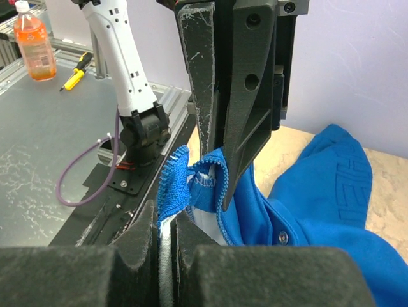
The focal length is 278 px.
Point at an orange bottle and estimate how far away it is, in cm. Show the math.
Pixel: (34, 41)
Edge pixels: (18, 45), (48, 35)
Apparent size = sqrt((48 - 18)^2 + (45 - 35)^2) = 32 px
True size ≈ 9.4 cm
Depth = focal length * true size / apparent size = 278 * 9.4 / 32 = 81.7 cm
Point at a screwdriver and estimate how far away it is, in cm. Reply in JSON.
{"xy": [72, 71], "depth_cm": 97.5}
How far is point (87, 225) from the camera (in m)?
0.535
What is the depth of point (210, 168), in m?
0.164
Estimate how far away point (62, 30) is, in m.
1.015
